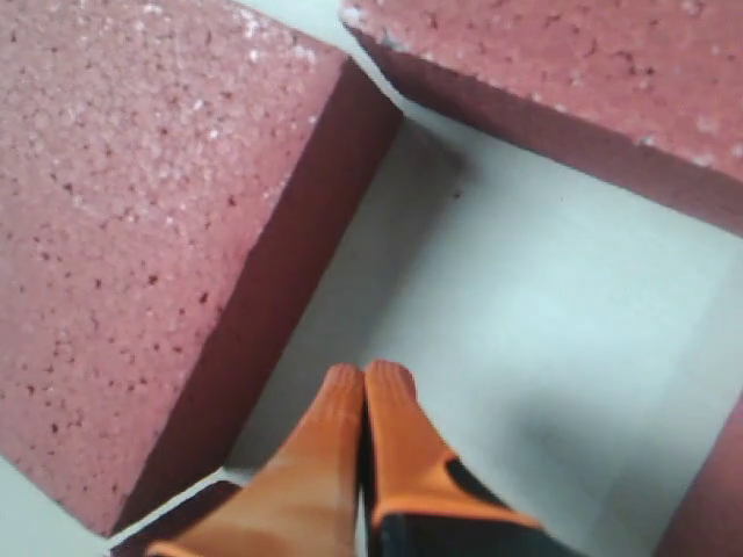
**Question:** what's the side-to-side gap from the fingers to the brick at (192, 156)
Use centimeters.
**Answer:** Around 4 cm left.

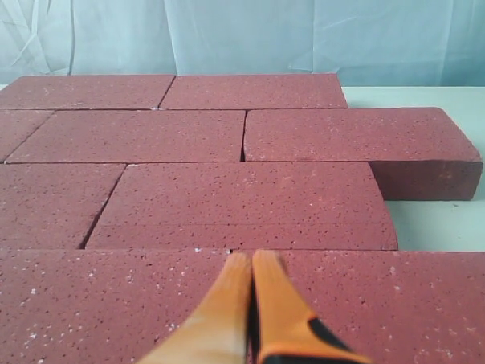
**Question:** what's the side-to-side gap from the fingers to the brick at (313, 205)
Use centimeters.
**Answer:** Around 5 cm right.

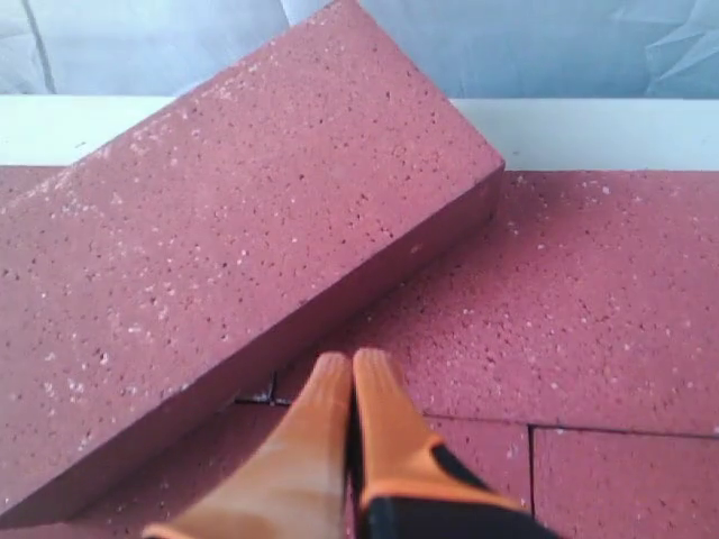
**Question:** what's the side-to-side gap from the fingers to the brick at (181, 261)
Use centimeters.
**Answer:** Around 7 cm left.

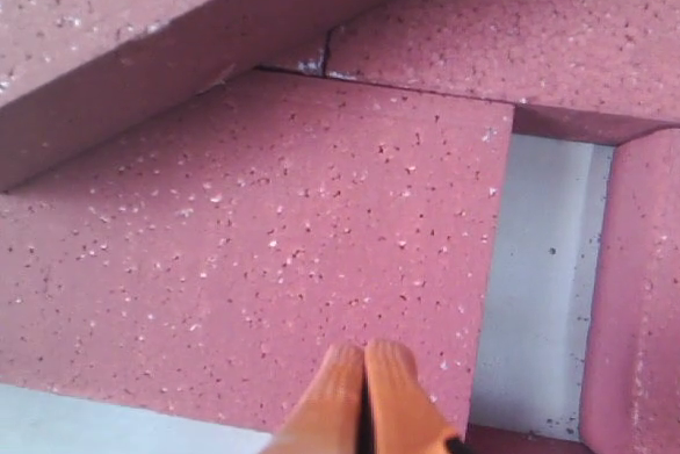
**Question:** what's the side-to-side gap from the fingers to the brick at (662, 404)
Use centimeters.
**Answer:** Around 9 cm right.

